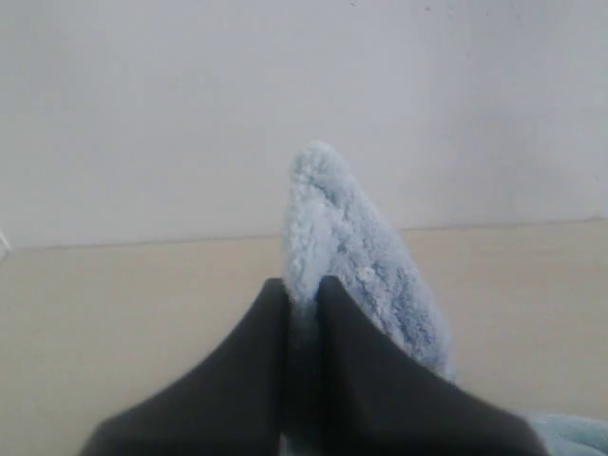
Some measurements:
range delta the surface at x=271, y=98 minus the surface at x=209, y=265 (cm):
-9.8
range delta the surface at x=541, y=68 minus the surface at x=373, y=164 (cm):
-8.5
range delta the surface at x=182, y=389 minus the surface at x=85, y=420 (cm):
-40.0
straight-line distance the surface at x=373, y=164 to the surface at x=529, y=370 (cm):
28.4
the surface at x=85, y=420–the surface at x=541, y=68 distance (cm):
59.7
